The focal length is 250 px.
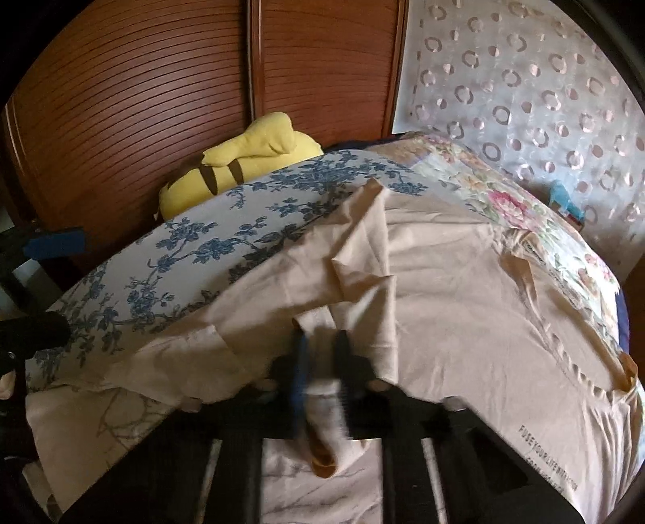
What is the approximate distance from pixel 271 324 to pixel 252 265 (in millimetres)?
47

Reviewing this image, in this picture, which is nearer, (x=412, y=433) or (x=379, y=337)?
(x=412, y=433)

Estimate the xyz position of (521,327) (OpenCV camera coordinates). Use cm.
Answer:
(13.8, 3.5, 12.6)

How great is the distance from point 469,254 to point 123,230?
0.743m

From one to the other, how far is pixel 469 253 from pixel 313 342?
0.456ft

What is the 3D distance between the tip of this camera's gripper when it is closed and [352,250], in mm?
62

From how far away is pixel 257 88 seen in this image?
1.695 ft

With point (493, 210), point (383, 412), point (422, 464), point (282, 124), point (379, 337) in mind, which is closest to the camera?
point (422, 464)

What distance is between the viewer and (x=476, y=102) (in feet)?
3.808

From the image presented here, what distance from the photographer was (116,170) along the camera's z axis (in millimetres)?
412

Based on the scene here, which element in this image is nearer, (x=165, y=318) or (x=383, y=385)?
(x=383, y=385)

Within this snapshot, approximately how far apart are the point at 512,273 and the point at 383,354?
0.140 meters

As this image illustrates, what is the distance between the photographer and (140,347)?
0.373 ft

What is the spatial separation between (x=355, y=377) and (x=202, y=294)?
0.105 m

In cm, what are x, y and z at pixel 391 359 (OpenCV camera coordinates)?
(3.3, 3.8, 10.6)

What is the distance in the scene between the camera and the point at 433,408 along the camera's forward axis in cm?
6.5

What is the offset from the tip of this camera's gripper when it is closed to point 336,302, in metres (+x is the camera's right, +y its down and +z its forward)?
(0.008, -0.022, 0.004)

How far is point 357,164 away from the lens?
252mm

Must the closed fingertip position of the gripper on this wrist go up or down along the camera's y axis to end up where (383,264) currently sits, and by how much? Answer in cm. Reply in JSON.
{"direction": "up", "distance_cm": 4.4}

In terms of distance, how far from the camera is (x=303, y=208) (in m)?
0.193

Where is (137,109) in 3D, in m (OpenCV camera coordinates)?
(-0.420, -0.386, 0.361)

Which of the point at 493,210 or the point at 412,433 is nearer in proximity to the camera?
the point at 412,433

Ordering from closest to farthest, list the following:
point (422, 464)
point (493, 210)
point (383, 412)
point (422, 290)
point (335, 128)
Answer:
1. point (422, 464)
2. point (383, 412)
3. point (422, 290)
4. point (493, 210)
5. point (335, 128)

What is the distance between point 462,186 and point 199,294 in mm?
947

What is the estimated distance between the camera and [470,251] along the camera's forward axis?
0.552 ft

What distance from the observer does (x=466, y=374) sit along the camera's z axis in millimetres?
110

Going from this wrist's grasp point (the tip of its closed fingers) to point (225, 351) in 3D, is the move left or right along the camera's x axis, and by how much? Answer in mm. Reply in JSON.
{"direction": "left", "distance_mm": 44}
